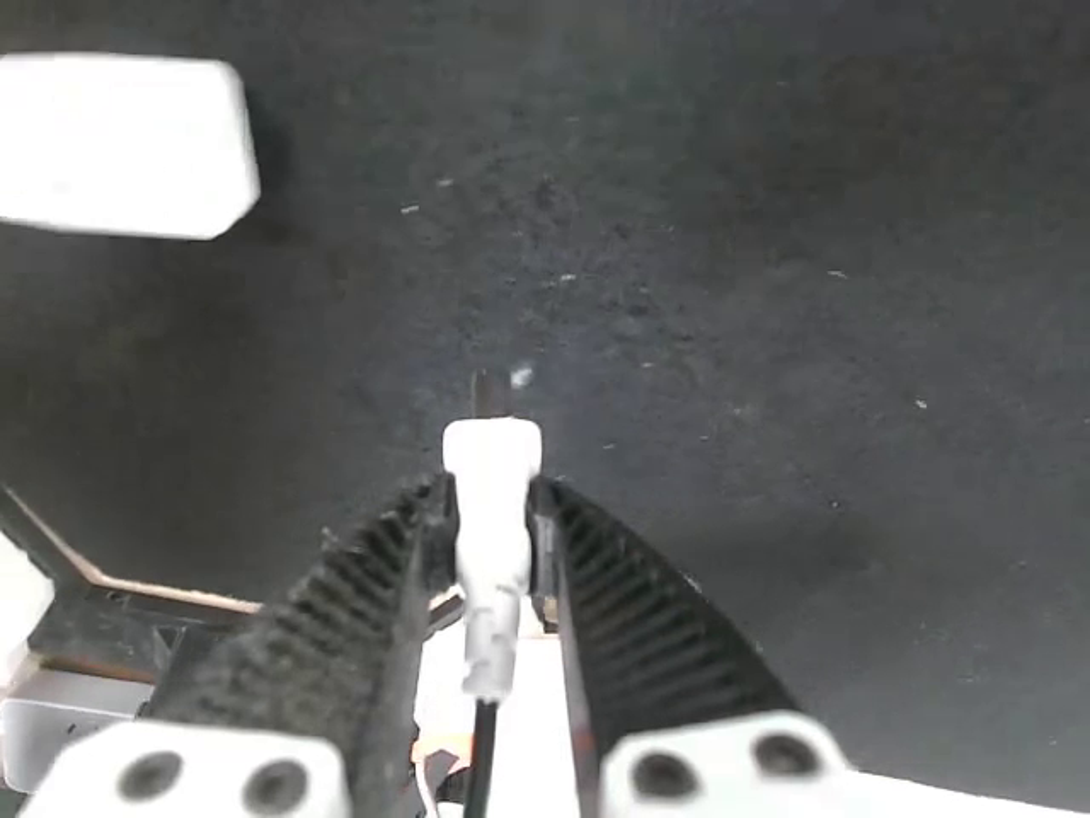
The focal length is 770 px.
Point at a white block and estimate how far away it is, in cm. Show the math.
Position in the image: (120, 145)
Edges: (130, 55), (130, 236)
Span in the image = 236 − 55 = 181 px
True span ≈ 3.5 cm
Distance from the camera = focal length × true span ÷ span in the image = 770 × 3.5 ÷ 181 = 14.9 cm
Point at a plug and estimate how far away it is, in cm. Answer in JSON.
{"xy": [494, 447], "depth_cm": 13.0}
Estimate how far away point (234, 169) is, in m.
0.153
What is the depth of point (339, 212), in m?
0.169
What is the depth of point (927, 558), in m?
0.226
